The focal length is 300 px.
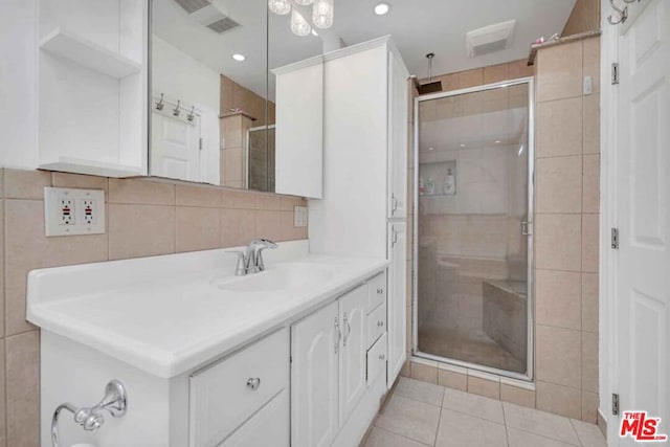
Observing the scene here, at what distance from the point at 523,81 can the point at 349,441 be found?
220cm

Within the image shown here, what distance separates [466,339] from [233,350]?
6.70ft

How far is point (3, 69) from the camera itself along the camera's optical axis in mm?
697

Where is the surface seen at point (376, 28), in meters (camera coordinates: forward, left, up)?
(2.02, -0.28, 1.33)

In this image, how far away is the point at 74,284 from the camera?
78 cm

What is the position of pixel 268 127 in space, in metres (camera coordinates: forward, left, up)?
(1.42, 0.32, 0.46)

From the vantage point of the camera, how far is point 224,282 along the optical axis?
3.37 feet

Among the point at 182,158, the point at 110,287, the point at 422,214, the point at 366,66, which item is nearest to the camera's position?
the point at 110,287

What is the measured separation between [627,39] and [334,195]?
4.76 ft

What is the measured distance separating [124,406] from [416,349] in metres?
1.91

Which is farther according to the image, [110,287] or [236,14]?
[236,14]

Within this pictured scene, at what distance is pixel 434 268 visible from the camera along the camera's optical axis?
2238mm

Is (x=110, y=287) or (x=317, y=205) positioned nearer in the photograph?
(x=110, y=287)

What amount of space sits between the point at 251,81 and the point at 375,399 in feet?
5.33

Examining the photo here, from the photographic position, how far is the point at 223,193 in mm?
1232

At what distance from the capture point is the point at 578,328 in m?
1.56

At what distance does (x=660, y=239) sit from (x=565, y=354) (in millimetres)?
867

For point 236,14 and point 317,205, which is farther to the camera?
point 317,205

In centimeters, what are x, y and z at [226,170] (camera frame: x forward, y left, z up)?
(119, 44, 22)

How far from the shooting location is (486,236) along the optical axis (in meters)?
2.14

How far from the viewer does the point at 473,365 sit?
1.91 meters

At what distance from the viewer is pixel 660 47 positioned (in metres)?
1.04

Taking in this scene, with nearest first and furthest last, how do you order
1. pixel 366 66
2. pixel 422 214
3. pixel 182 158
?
pixel 182 158 → pixel 366 66 → pixel 422 214
